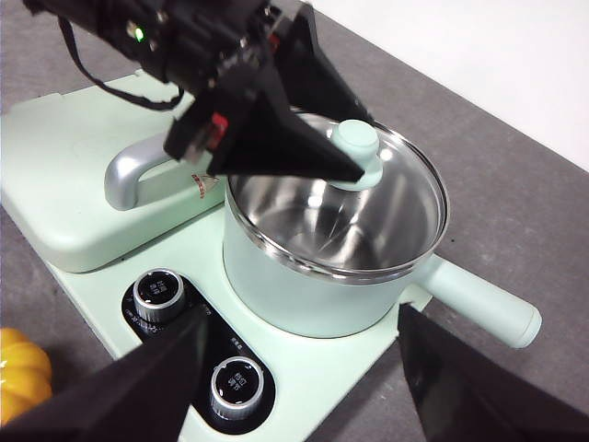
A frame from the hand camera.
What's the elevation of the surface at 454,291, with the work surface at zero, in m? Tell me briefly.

It's 0.112 meters up.

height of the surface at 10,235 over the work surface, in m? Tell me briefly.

Its height is 0.000 meters.

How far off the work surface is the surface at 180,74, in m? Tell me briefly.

It's 0.222 meters up.

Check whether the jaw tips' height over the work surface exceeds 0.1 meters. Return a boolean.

True

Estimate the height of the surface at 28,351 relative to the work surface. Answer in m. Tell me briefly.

It's 0.047 meters up.

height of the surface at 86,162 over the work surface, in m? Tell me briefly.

It's 0.090 meters up.

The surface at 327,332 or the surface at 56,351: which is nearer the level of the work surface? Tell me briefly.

It's the surface at 56,351.

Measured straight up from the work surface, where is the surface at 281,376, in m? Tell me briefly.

Its height is 0.055 meters.

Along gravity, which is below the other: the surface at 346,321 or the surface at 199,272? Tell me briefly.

The surface at 199,272 is lower.

